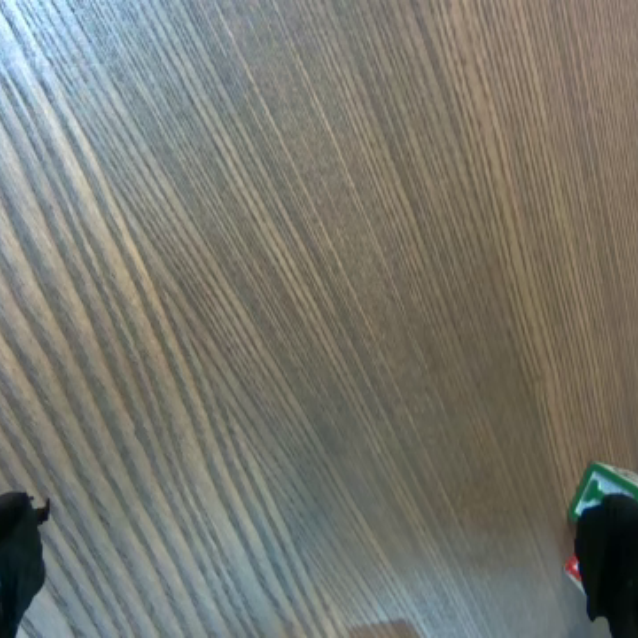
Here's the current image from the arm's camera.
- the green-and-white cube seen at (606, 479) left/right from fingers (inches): 5 right
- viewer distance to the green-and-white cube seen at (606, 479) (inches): 11
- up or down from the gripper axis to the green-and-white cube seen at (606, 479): down
